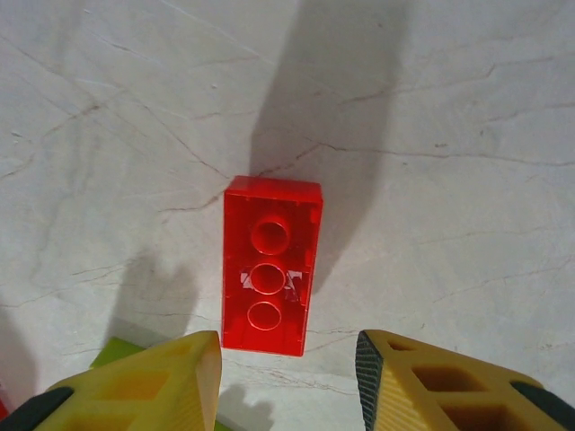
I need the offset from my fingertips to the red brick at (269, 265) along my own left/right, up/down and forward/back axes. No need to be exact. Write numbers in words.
left: one centimetre / up: zero centimetres / forward: three centimetres
